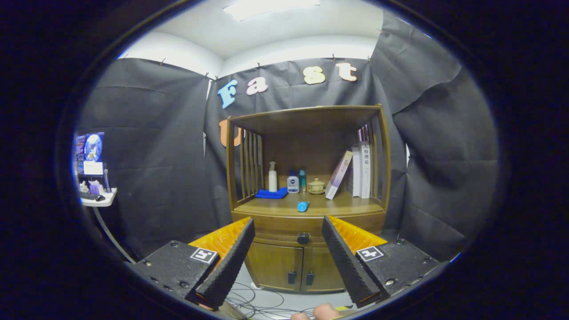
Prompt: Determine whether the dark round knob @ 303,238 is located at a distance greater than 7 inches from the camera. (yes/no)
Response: yes

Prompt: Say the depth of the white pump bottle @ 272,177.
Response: 75.3 centimetres

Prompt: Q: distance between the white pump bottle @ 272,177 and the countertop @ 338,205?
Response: 39.1 centimetres

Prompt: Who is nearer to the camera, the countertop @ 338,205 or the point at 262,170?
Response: the countertop @ 338,205

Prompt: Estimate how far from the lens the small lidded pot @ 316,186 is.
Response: 67.5 centimetres

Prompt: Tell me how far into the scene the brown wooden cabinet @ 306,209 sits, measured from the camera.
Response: 47.8 centimetres

